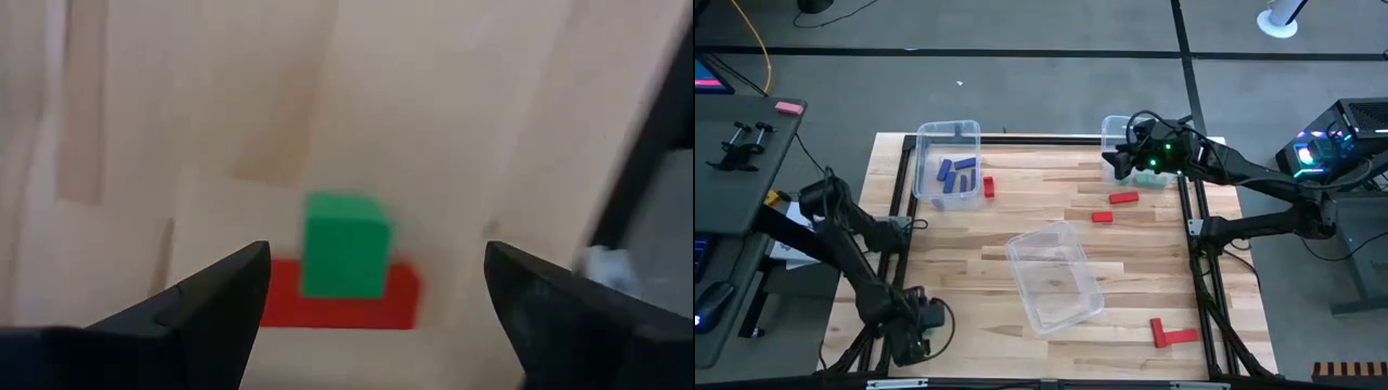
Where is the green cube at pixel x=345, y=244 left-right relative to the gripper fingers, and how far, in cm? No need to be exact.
left: 1
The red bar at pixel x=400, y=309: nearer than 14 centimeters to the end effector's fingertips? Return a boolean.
True
